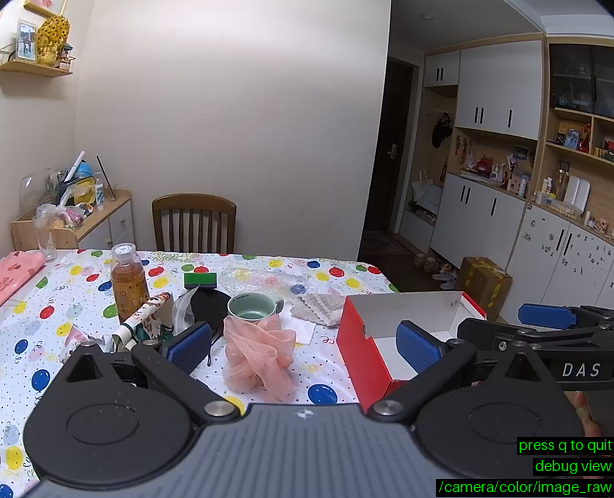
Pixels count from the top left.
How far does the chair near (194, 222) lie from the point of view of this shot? The chair near (194, 222) sits about 137.0 centimeters away.
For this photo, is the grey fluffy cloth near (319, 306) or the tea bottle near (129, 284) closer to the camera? The tea bottle is nearer.
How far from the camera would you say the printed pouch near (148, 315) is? It's about 39.7 centimeters away.
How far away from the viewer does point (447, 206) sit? 240.4 centimeters, roughly.
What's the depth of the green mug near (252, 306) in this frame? Approximately 53.2 centimeters.
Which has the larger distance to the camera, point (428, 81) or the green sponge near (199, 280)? Point (428, 81) is the farther one.
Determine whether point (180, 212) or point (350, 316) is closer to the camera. That's point (350, 316).
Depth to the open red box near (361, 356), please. It's about 40.8 centimeters away.
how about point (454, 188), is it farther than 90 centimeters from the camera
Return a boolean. True
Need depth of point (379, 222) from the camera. Depth: 333.5 centimeters.
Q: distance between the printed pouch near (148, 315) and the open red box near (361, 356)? That's roughly 33.6 centimeters.
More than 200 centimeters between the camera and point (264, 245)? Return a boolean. False
